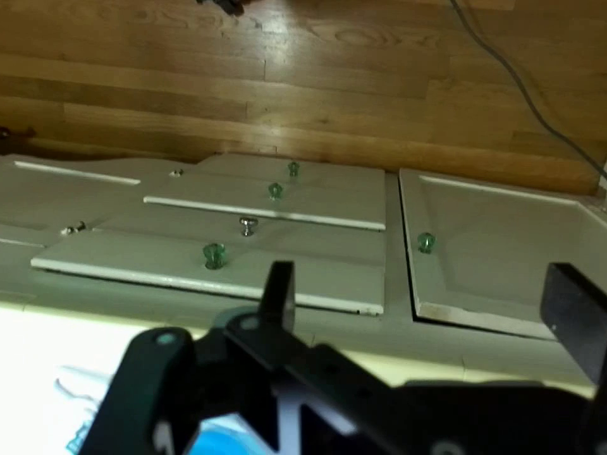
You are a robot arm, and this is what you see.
Q: What is the Euclidean distance between the surface at (x=446, y=355) and the surface at (x=163, y=89) (meters)? Leave out the unit.
A: 1.14
Q: Could you check if the surface at (x=446, y=355) is closer to the camera than 0.82 m? True or false?
A: true
Q: Is the surface at (x=105, y=143) nearer to the point the photo was taken from than the surface at (x=540, y=63)? True or false?
A: false
Q: what's the real distance the surface at (x=113, y=130) to the surface at (x=50, y=157)
Answer in meters. Leave out the unit.
A: 0.24
Q: What's the straight distance from the surface at (x=540, y=63) over to the surface at (x=105, y=143) (meters)? Leave out the unit.
A: 1.24
Q: Can you tell if the surface at (x=113, y=130) is more than 1 m away from the camera? True or false?
A: true
Q: Please report how much more distance separates the camera from the surface at (x=50, y=157) than from the surface at (x=375, y=404). Answer in meters. Leave out the unit.
A: 1.39
Q: What is the distance between the camera and the surface at (x=163, y=89) (meters)? Leave out the unit.
A: 1.34
